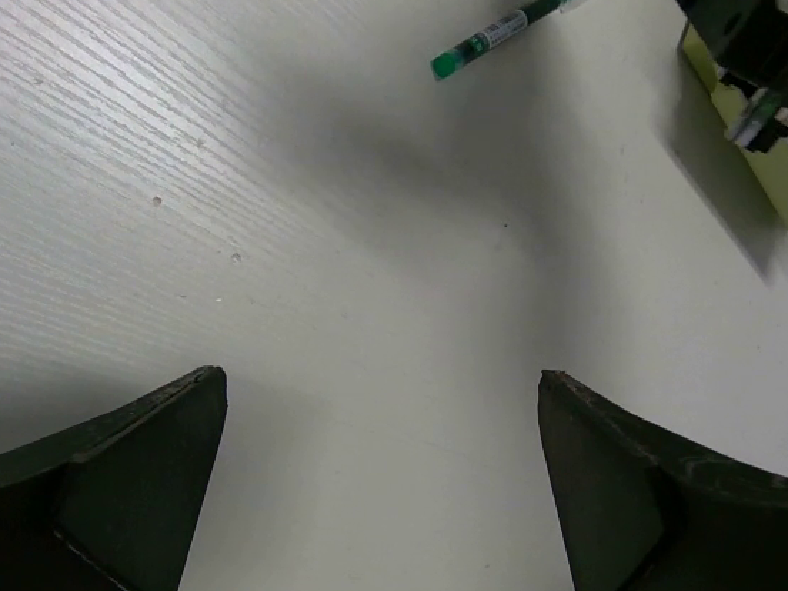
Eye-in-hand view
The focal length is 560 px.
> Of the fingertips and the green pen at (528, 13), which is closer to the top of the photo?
The green pen at (528, 13) is nearer the top of the photo than the fingertips.
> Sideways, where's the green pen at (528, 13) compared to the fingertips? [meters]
About 0.068m right, I think.
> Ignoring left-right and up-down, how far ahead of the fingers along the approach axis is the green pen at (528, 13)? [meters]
I'd say 0.207m.
